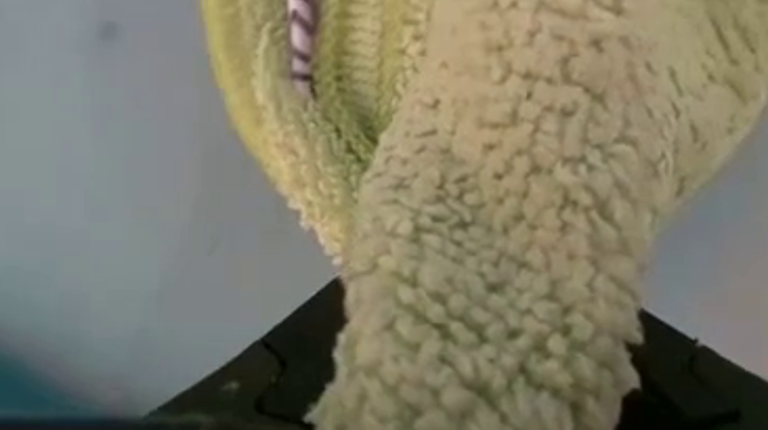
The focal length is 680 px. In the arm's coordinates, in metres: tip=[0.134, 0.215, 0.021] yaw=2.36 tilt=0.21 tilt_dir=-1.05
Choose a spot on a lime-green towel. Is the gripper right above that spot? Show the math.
Lime-green towel: pixel (481, 336)
Where the gripper would land: (479, 216)
Gap right in the image ≈ 0.006 m
Gap up in the image ≈ 0.016 m, after correcting for the viewing angle (in raw pixels, the point is below the landing spot)
Image right, in the arm's axes = (cos(yaw), sin(yaw)) = (cos(2.36), sin(2.36)) = (-0.710, 0.704)
Image up, in the arm's axes = (-sin(yaw), cos(yaw)) = (-0.704, -0.710)
Move = gap right × image right + gap up × image up = 0.006 × (-0.710, 0.704) + 0.016 × (-0.704, -0.710) = (-0.016, -0.007) m
New position = tip + move = (0.134, 0.215) + (-0.016, -0.007) = (0.118, 0.208) m
Distance to move = √((-0.016)² + (-0.007)²) = 0.017 m
Lined up (within 0.02 m)? 0.017 < 0.02, so yes
